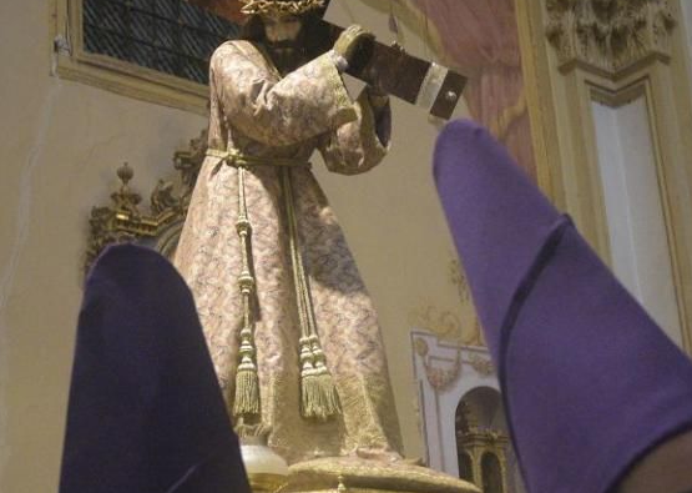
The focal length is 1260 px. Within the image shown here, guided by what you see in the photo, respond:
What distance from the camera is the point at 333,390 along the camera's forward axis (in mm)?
2960

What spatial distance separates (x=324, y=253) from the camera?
10.7 feet

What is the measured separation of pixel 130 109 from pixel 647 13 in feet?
12.2

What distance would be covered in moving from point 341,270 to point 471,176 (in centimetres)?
201

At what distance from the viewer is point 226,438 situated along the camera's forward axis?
1232 mm

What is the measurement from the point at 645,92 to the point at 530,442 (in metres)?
6.98

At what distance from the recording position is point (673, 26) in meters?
7.89

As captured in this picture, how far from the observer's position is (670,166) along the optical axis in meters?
7.57

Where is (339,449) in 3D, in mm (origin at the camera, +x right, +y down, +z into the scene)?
(-15, 479, 2964)

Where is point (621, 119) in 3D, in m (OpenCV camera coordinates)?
(1.70, -0.78, 7.95)

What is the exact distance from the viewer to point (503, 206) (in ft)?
3.91

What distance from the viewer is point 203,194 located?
3.30 metres

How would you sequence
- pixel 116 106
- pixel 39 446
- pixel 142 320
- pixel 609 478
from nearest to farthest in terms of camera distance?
pixel 609 478, pixel 142 320, pixel 39 446, pixel 116 106

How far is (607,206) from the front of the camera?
7.62 metres

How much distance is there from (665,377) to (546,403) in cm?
10

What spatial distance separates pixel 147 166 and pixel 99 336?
4248mm

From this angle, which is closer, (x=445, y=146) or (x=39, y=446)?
(x=445, y=146)

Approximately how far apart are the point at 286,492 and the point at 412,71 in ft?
4.14

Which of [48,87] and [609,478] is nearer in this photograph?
[609,478]

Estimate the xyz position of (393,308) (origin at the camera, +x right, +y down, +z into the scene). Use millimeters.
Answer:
(231, 306, 6195)

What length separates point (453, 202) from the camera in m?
1.25

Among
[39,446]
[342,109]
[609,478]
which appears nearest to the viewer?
[609,478]
